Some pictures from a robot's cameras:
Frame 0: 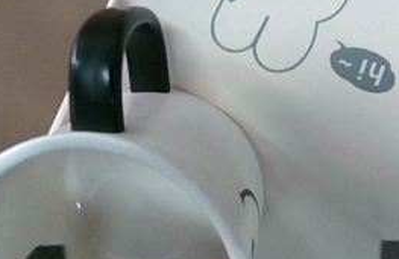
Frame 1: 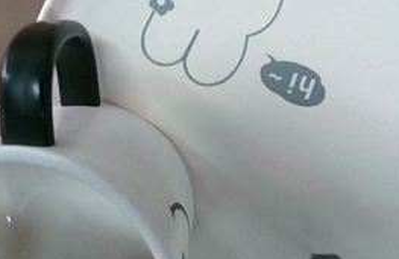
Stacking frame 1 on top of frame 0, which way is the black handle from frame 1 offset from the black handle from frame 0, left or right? left
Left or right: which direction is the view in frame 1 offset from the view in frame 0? right
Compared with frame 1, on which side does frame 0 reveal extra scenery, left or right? left
